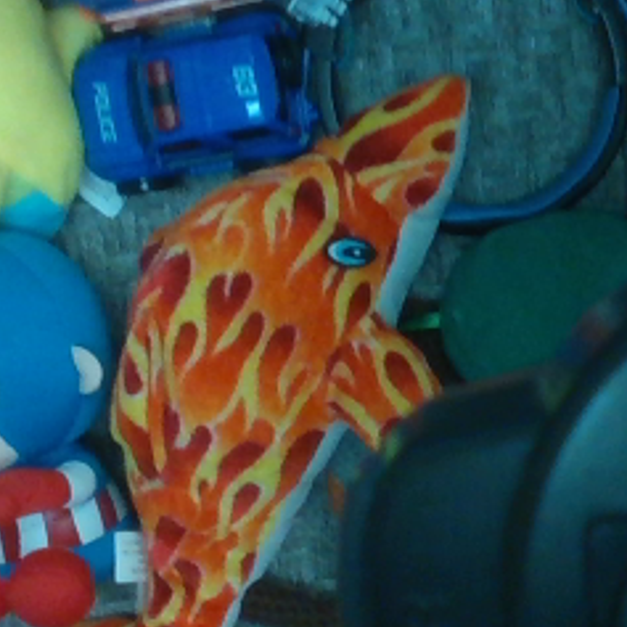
How broad is the blue toy car at <178, 104> in cm? Digits only. 6.0
Please estimate the real-world length of the blue toy car at <178, 104>, taking its longest visible dimension. In cm, please. Digits only. 9.6
